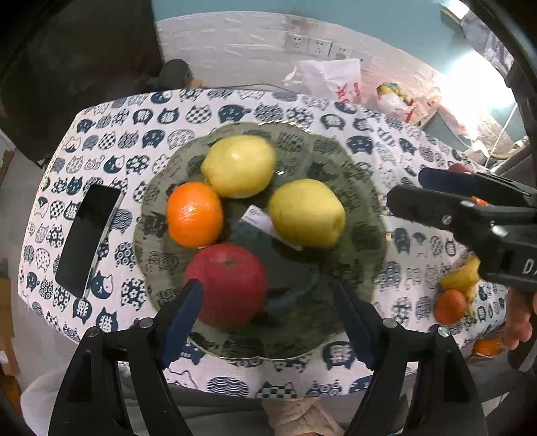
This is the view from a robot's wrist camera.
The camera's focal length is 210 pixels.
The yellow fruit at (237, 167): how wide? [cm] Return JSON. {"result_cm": 7.5}
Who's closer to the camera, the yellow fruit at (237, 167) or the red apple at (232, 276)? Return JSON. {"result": "red apple"}
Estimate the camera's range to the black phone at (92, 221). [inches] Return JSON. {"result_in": 8.0}
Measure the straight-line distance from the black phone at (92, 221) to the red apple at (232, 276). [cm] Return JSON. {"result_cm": 22.3}
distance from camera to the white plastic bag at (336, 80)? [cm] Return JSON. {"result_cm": 53.6}
